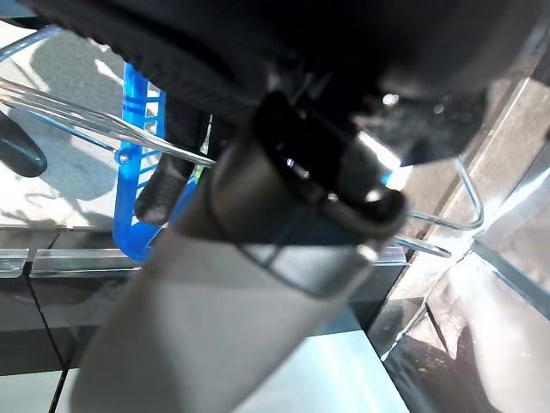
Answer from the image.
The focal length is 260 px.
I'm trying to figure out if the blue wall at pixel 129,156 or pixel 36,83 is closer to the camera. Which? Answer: The blue wall at pixel 129,156
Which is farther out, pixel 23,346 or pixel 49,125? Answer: Pixel 23,346
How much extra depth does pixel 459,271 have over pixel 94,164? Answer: Roughly 22.3 cm
